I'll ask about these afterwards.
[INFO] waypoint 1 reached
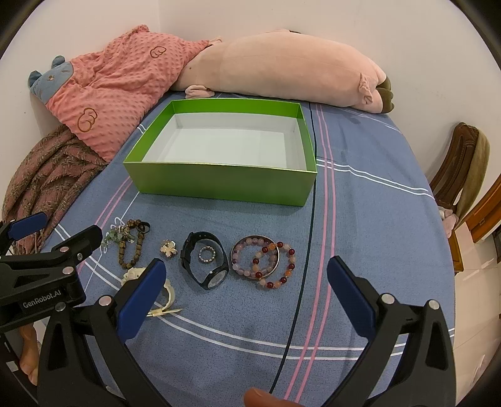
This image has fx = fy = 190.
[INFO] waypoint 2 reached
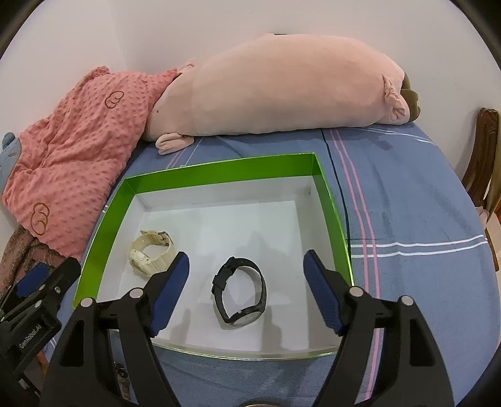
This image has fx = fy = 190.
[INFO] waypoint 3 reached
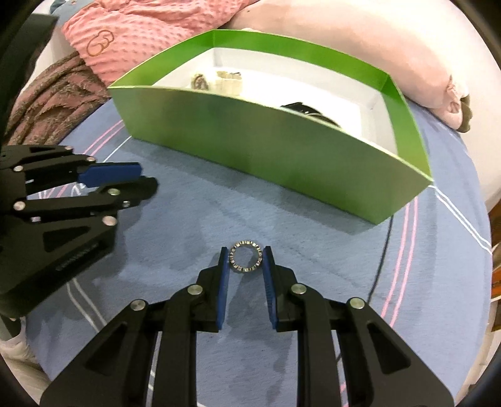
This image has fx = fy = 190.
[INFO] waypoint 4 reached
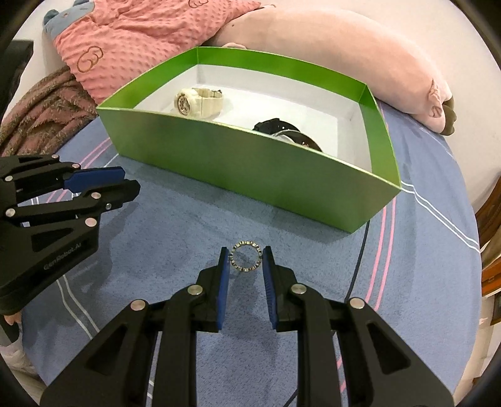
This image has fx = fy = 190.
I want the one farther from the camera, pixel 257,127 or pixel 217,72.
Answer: Pixel 217,72
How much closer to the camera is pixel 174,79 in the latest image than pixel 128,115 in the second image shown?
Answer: 5.2 in
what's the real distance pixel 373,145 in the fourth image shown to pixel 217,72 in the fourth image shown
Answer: 10.3 in
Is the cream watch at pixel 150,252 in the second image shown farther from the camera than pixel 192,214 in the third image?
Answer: Yes
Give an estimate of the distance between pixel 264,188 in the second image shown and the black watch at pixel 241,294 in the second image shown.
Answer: 5.4 in
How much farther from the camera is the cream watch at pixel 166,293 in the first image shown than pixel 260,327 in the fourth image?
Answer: 3.4 in
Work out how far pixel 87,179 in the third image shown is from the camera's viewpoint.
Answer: 4.1 in
